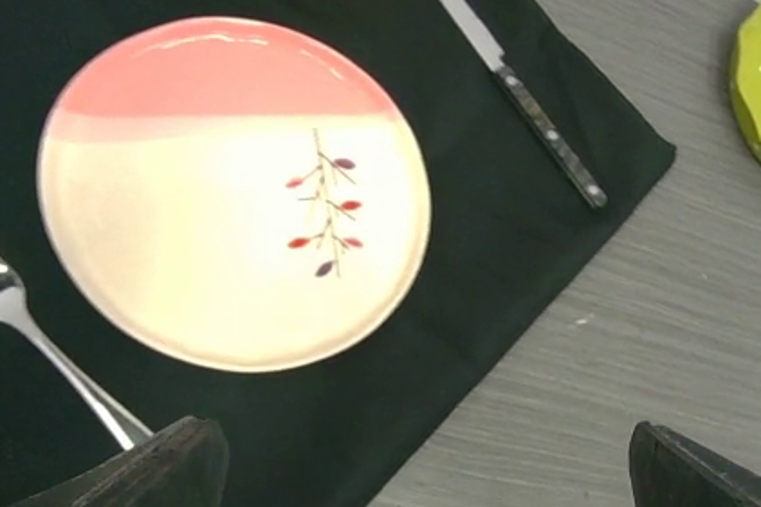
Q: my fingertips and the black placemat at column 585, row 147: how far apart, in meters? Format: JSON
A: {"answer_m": 0.379}
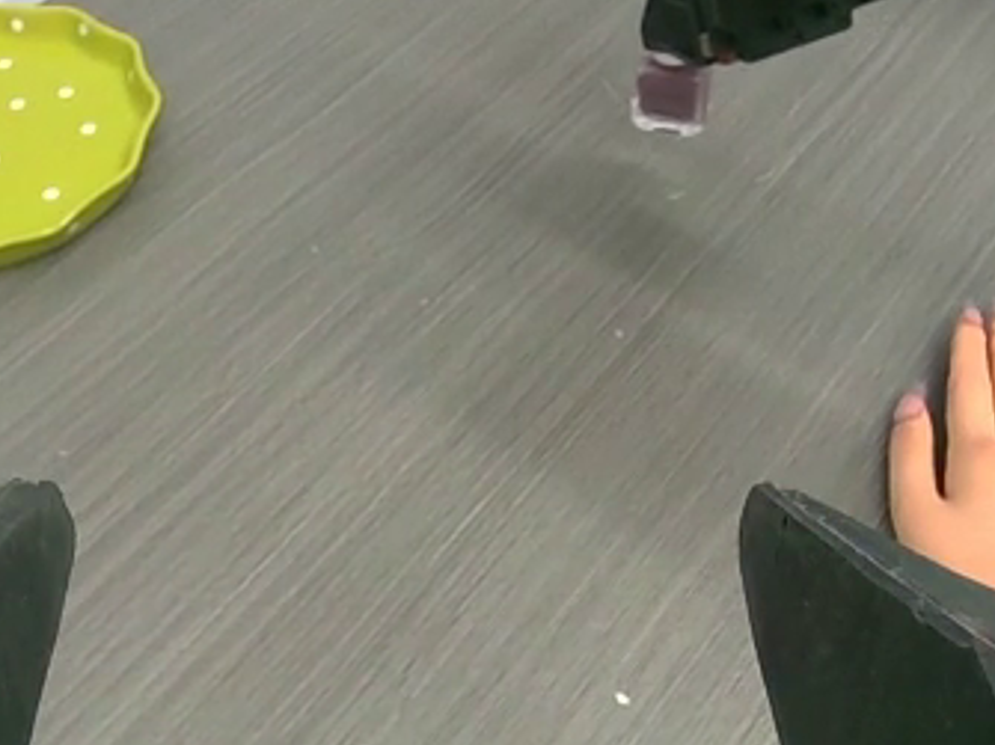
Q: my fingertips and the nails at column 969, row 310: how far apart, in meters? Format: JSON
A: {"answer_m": 0.435}
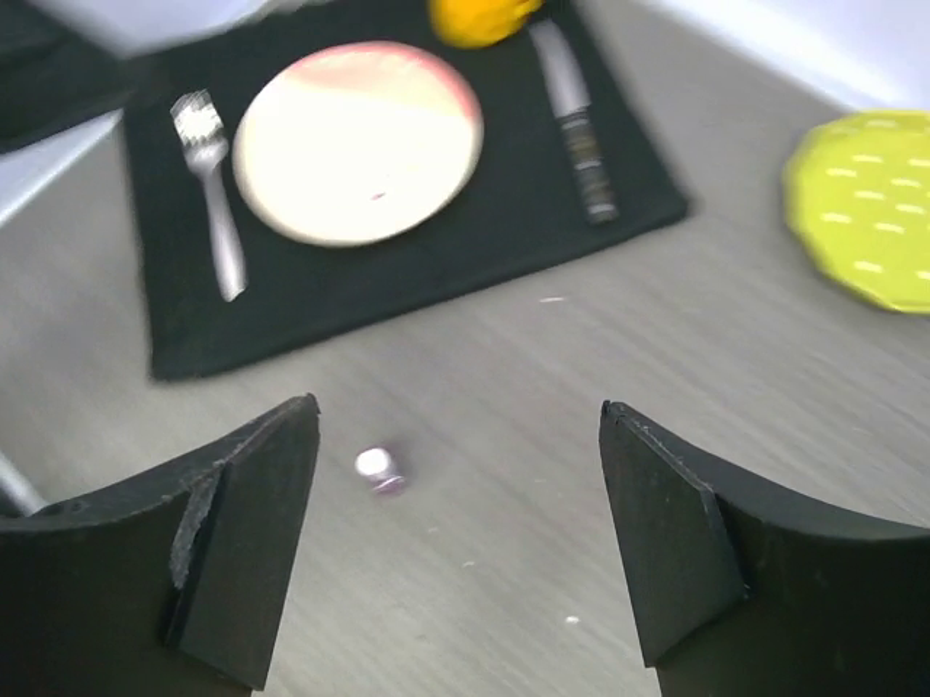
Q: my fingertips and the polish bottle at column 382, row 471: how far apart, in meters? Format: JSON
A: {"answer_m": 0.231}
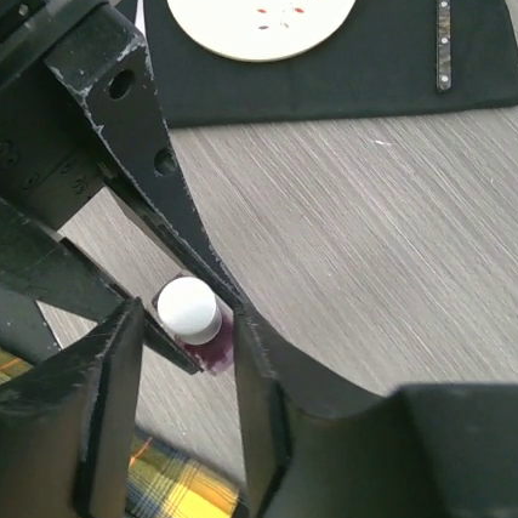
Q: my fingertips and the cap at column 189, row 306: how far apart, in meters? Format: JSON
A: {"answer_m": 0.026}
